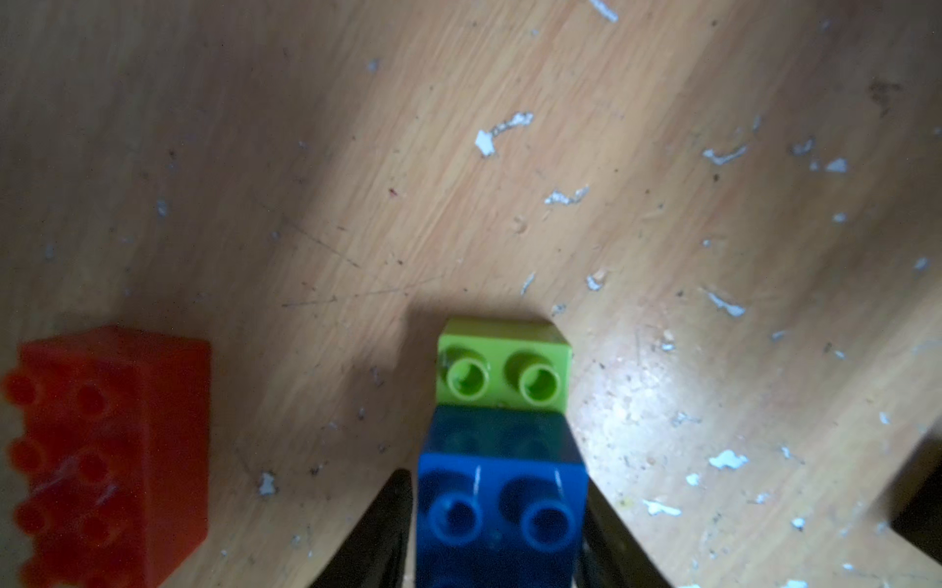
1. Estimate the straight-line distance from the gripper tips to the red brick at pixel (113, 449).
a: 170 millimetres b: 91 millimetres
b: 91 millimetres
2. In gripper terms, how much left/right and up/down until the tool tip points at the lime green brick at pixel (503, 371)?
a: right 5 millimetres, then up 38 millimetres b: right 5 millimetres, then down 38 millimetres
a: right 5 millimetres, then up 38 millimetres
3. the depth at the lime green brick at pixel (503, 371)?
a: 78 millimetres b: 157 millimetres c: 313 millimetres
a: 78 millimetres
